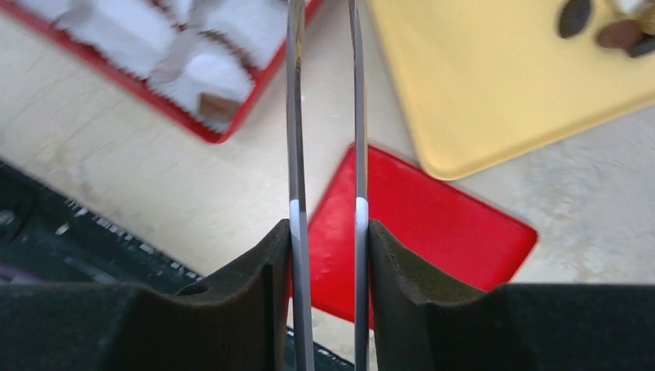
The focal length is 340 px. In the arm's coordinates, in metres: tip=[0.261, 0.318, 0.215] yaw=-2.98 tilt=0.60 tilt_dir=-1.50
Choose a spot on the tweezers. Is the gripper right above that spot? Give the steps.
Tweezers: pixel (303, 339)
Where the gripper would land: (319, 148)
Offset right in the image ≈ -0.011 m
Offset up in the image ≈ -0.024 m
Image right, in the arm's axes = (cos(yaw), sin(yaw)) = (cos(-2.98), sin(-2.98)) = (-0.987, -0.161)
Image up, in the arm's axes = (-sin(yaw), cos(yaw)) = (0.161, -0.987)
Move = offset right · image right + offset up · image up = -0.011 · (-0.987, -0.161) + (-0.024) · (0.161, -0.987) = (0.007, 0.025) m
New position = tip + move = (0.261, 0.318) + (0.007, 0.025) = (0.268, 0.343) m
Length of the move = √(0.007² + 0.025²) = 0.026 m
Lined up (within 0.02 m)? 0.026 ≥ 0.02, so no
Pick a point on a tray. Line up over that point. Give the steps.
Tray: pixel (506, 88)
Where the gripper would land: (319, 148)
Offset right in the image ≈ 0.186 m
Offset up in the image ≈ 0.060 m
Image right, in the arm's axes = (cos(yaw), sin(yaw)) = (cos(-2.98), sin(-2.98)) = (-0.987, -0.161)
Image up, in the arm's axes = (-sin(yaw), cos(yaw)) = (0.161, -0.987)
Move = offset right · image right + offset up · image up = 0.186 · (-0.987, -0.161) + 0.060 · (0.161, -0.987) = (-0.174, -0.089) m
New position = tip + move = (0.261, 0.318) + (-0.174, -0.089) = (0.087, 0.229) m
Length of the move = √((-0.174)² + (-0.089)²) = 0.195 m
Lined up before moving (within 0.02 m)? 0.195 ≥ 0.02, so no
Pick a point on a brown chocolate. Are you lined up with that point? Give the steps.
Brown chocolate: pixel (619, 35)
Where the gripper would land: (319, 148)
Offset right in the image ≈ 0.275 m
Offset up in the image ≈ 0.106 m
Image right, in the arm's axes = (cos(yaw), sin(yaw)) = (cos(-2.98), sin(-2.98)) = (-0.987, -0.161)
Image up, in the arm's axes = (-sin(yaw), cos(yaw)) = (0.161, -0.987)
Move = offset right · image right + offset up · image up = 0.275 · (-0.987, -0.161) + 0.106 · (0.161, -0.987) = (-0.254, -0.149) m
New position = tip + move = (0.261, 0.318) + (-0.254, -0.149) = (0.007, 0.169) m
Length of the move = √((-0.254)² + (-0.149)²) = 0.294 m
Lined up (within 0.02 m)? 0.294 ≥ 0.02, so no
